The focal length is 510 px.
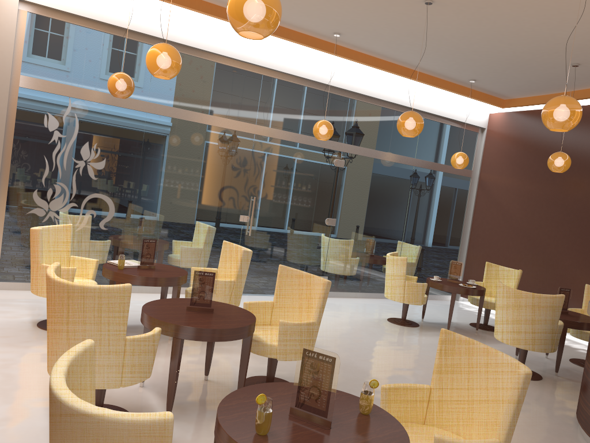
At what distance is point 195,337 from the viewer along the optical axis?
353 centimetres

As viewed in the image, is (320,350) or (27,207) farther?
(27,207)

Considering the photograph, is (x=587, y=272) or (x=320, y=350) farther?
(x=587, y=272)

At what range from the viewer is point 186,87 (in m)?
7.19

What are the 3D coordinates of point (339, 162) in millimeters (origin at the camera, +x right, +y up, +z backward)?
(742, 995, -8606)

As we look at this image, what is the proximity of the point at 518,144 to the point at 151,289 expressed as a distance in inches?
276

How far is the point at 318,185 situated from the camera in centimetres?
846

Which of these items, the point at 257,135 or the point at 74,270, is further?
the point at 257,135

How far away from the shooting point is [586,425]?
4.17 metres

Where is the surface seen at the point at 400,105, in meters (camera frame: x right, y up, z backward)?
(1.87, 2.06, -9.06)

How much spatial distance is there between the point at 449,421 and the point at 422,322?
16.6 feet

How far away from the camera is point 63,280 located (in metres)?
3.04

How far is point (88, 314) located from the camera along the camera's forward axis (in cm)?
300

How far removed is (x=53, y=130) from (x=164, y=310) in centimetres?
374

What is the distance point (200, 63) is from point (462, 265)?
16.0ft

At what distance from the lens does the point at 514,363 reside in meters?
2.64

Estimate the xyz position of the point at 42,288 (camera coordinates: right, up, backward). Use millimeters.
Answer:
(-2444, -651, -4954)

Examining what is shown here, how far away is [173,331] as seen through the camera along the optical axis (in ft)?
11.6

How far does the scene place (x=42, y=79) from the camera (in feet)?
20.7

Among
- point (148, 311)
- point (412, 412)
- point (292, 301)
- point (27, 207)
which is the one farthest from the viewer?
point (27, 207)

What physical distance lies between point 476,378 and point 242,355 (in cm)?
174

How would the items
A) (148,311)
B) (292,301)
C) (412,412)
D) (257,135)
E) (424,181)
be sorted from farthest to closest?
1. (424,181)
2. (257,135)
3. (292,301)
4. (148,311)
5. (412,412)

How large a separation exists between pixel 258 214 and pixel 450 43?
3.68 meters
